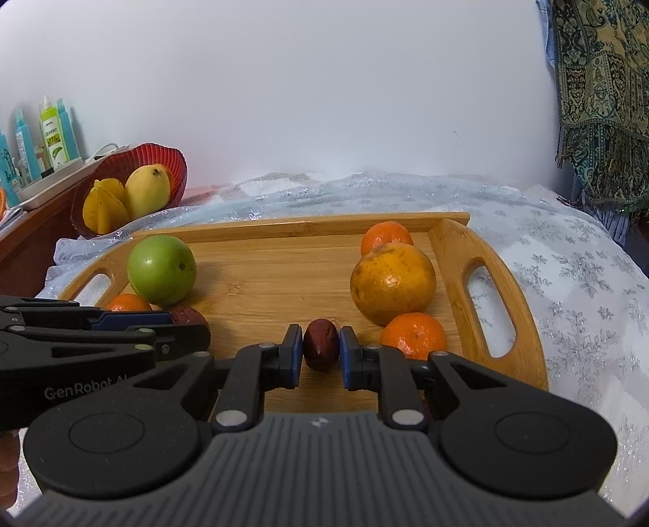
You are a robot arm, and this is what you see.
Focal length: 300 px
How much more distant from the viewpoint is pixel (120, 177) than the snowflake cloth at pixel (568, 284), in cm? Format: JSON
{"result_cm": 24.7}

Give the depth of the smoother dark date at pixel (321, 350) relative to the camera. I need it in cm. Format: JSON
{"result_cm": 13.7}

Could you estimate how far pixel (523, 151) is from the camera, in cm? Format: JSON
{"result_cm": 48.3}

Depth to pixel (494, 65), please. I need it in cm. Format: JSON
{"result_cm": 40.4}

